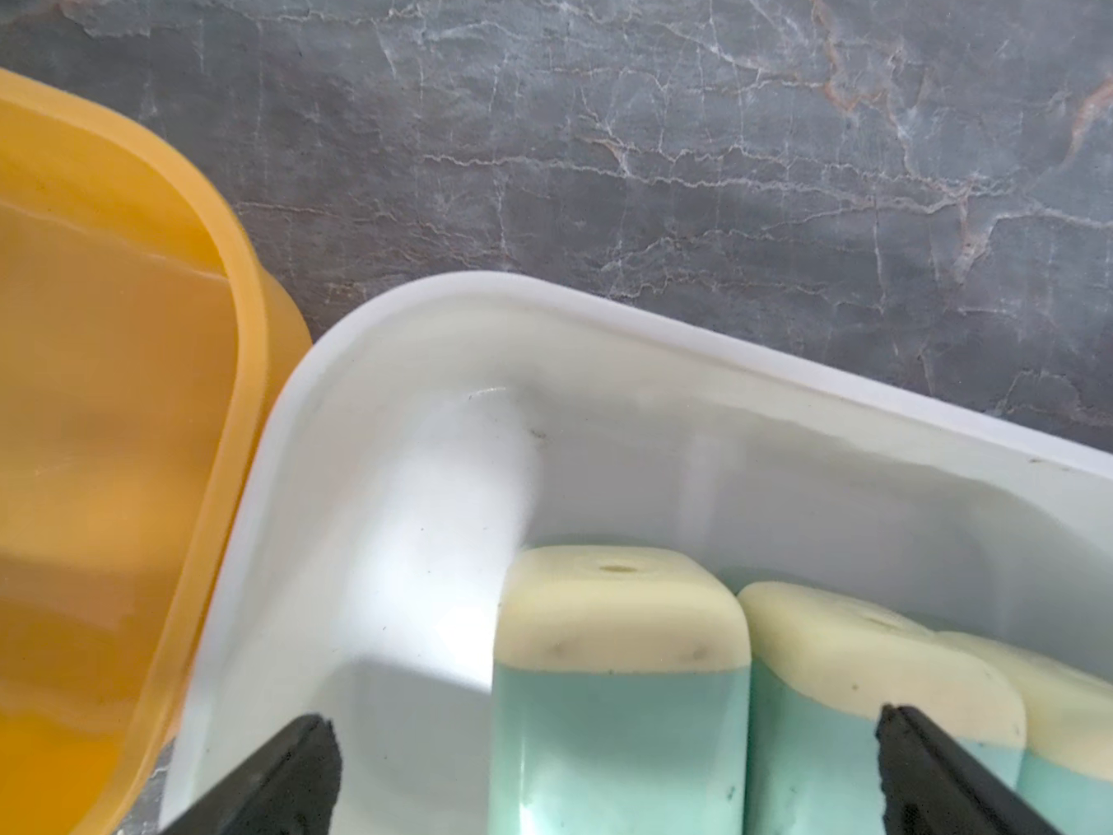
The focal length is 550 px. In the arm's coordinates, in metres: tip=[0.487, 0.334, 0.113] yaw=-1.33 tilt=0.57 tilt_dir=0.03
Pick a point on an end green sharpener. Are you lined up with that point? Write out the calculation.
End green sharpener: at (618, 768)
Going straight down, the gripper lands at: (598, 730)
Error right in the picture ≈ 0.004 m
Error up in the picture ≈ -0.008 m
Picture right, in the arm's axes = (cos(yaw), sin(yaw)) = (cos(-1.33), sin(-1.33)) = (0.238, -0.971)
Picture up, in the arm's axes = (-sin(yaw), cos(yaw)) = (0.971, 0.238)
Move = error right * picture right + error up * picture up = 0.004 * (0.238, -0.971) + (-0.008) * (0.971, 0.238) = (-0.007, -0.006) m
New position = tip + move = (0.487, 0.334) + (-0.007, -0.006) = (0.480, 0.328) m
Distance to move = sqrt((-0.007)^2 + (-0.006)^2) = 0.009 m
Lined up (within 0.02 m)? 0.009 < 0.02, so yes
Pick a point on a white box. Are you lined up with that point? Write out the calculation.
White box: at (593, 306)
Going straight down, the gripper lands at: (598, 730)
Error right in the picture ≈ 0.001 m
Error up in the picture ≈ 0.083 m
Picture right, in the arm's axes = (cos(yaw), sin(yaw)) = (cos(-1.33), sin(-1.33)) = (0.238, -0.971)
Picture up, in the arm's axes = (-sin(yaw), cos(yaw)) = (0.971, 0.238)
Move = error right * picture right + error up * picture up = 0.001 * (0.238, -0.971) + 0.083 * (0.971, 0.238) = (0.081, 0.019) m
New position = tip + move = (0.487, 0.334) + (0.081, 0.019) = (0.568, 0.353) m
Distance to move = sqrt(0.081^2 + 0.019^2) = 0.083 m
Lined up (within 0.02 m)? 0.083 >= 0.02, so no
